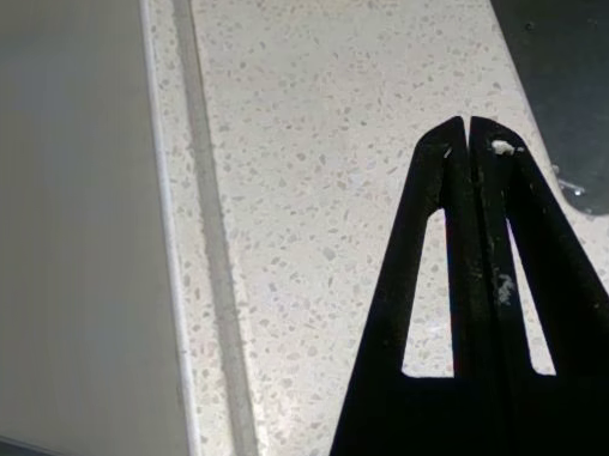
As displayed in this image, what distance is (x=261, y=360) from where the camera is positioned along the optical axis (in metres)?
0.33

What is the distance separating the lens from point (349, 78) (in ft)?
1.15

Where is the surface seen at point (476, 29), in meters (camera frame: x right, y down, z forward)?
(0.081, -0.093, 0.351)

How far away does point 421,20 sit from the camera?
14.01 inches

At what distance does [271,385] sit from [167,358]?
51 millimetres

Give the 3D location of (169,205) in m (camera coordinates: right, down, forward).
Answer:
(-0.053, -0.010, 0.331)

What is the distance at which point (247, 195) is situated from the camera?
1.128ft

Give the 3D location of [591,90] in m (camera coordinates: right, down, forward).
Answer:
(0.244, -0.116, 0.628)

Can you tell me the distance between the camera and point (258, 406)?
32.4 centimetres

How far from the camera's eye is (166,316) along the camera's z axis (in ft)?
0.99

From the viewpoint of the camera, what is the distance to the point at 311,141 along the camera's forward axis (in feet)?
1.13

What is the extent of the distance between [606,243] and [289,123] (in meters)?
0.15

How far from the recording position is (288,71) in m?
0.36

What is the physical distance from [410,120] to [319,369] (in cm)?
11.3

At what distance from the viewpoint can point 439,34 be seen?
1.155 ft

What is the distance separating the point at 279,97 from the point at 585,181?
0.34 meters

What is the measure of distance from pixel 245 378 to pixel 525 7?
48.2 cm
